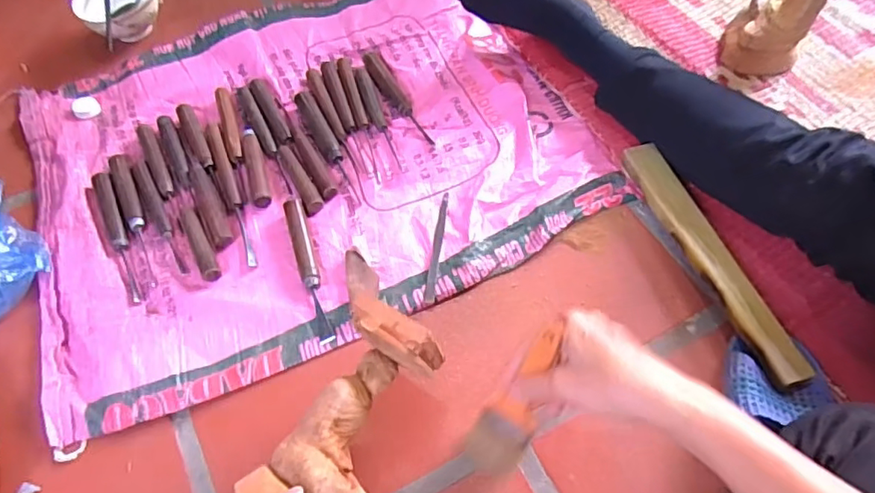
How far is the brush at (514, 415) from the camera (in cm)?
45.8
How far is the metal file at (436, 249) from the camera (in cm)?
62.0
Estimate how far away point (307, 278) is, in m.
0.60
